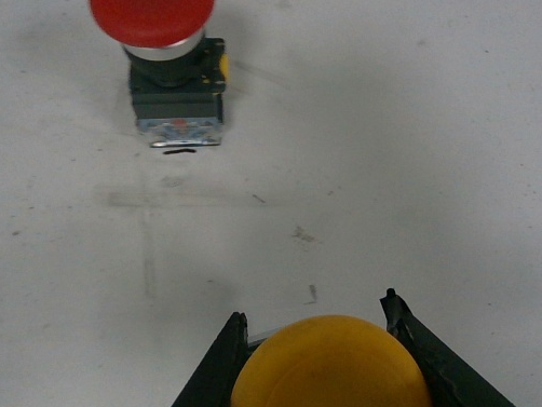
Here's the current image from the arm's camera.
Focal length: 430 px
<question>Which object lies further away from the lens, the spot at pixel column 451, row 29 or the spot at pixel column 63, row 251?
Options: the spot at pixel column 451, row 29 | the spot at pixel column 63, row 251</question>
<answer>the spot at pixel column 451, row 29</answer>
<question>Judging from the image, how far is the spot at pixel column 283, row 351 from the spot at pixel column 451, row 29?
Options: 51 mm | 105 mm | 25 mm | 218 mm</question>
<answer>218 mm</answer>
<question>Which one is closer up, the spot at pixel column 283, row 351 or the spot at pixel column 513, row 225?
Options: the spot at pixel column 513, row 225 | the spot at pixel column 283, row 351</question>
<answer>the spot at pixel column 283, row 351</answer>
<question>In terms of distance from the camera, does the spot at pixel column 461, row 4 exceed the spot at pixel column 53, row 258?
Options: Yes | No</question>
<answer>Yes</answer>
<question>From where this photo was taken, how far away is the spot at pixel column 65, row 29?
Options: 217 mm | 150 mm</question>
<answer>217 mm</answer>
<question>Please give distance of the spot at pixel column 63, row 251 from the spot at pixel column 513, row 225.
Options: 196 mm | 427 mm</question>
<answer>196 mm</answer>
